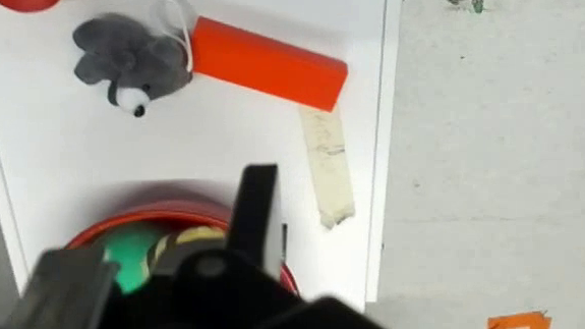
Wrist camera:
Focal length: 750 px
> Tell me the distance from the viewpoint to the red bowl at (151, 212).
44.5 cm
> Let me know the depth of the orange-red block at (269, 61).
42.3 cm
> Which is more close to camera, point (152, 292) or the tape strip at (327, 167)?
point (152, 292)
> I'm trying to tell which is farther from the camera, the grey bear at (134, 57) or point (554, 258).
point (554, 258)
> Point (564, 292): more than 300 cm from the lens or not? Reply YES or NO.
NO
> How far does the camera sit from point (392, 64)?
43.5 cm
